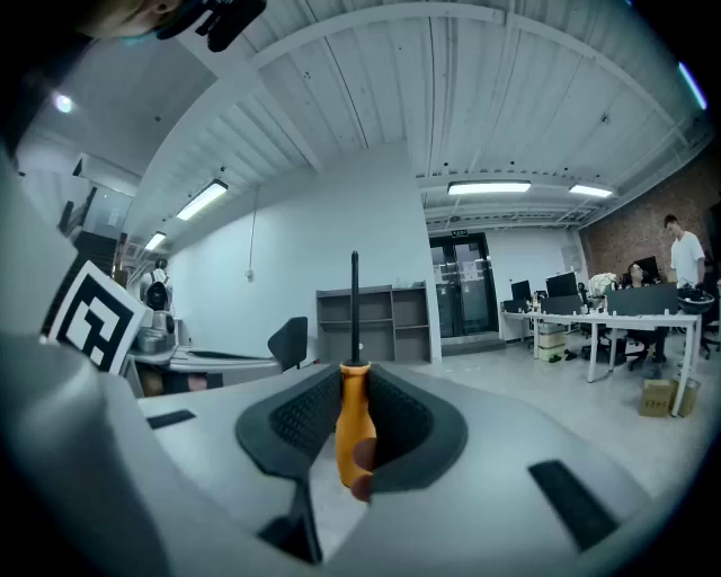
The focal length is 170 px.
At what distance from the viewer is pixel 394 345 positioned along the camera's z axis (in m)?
1.173

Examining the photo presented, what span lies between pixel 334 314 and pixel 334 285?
0.846ft

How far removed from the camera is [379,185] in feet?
4.900

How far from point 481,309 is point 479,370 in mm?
1741

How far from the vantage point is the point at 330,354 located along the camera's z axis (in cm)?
141.6

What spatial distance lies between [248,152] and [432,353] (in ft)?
8.877

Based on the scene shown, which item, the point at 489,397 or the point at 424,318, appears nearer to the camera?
the point at 489,397

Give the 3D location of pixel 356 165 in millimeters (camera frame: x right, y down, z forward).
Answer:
(-28, -1255, 1596)

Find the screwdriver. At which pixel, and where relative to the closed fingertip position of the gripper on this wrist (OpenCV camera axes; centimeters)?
[354, 425], offset (0.4, 4.6, -1.0)

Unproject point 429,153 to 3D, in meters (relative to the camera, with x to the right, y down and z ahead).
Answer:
(0.866, -1.581, 1.694)

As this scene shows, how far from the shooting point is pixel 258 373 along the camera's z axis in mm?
126

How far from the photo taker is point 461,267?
3627mm

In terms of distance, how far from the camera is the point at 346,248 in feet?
4.908

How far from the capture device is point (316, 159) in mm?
1557

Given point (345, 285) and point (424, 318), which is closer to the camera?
point (424, 318)

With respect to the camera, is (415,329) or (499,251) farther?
(499,251)

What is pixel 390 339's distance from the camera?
51.59 inches

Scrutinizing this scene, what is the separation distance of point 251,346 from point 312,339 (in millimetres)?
833
